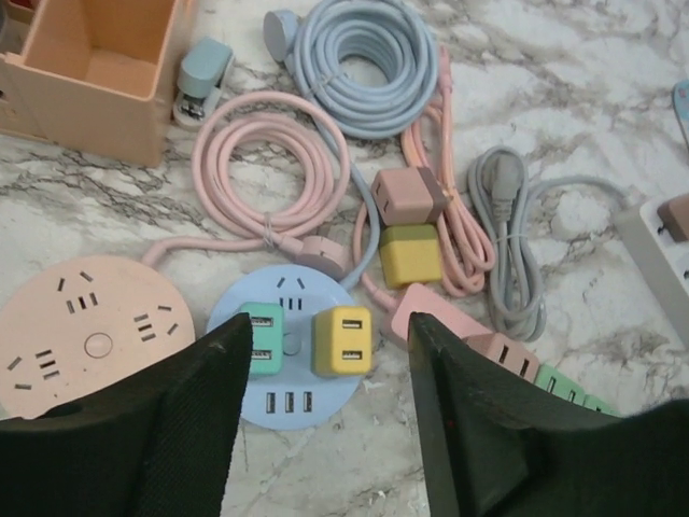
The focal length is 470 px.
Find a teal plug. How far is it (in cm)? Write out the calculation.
Position in the image: (267, 312)
Edge pixels: (261, 303), (261, 375)
Apparent size = 375 - 303 = 72 px
Real size ≈ 3.9 cm
Depth = focal length · real size / apparent size = 470 · 3.9 / 72 = 25.5 cm
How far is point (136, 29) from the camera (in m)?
0.311
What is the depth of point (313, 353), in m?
0.299
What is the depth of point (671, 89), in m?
0.558
